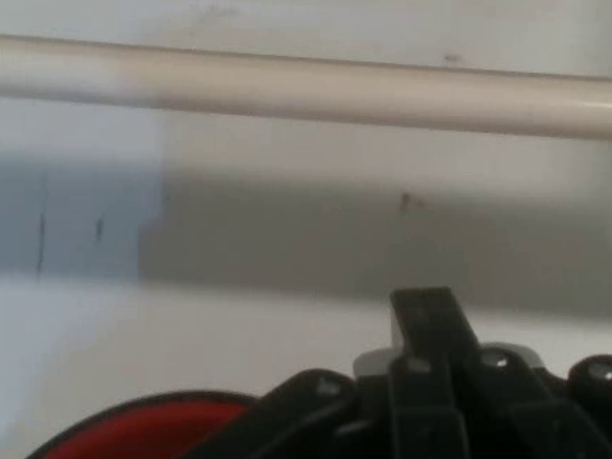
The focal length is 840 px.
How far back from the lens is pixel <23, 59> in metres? 0.248 metres
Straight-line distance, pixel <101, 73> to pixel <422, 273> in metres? 0.168 metres
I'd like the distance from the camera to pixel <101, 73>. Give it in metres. 0.247 metres
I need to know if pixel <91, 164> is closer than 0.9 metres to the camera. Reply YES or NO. YES
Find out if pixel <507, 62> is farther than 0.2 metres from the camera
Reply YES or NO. YES
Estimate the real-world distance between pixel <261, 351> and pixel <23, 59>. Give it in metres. 0.153 metres
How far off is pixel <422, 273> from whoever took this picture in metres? 0.358 metres
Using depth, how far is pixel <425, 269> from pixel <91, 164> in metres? 0.154 metres
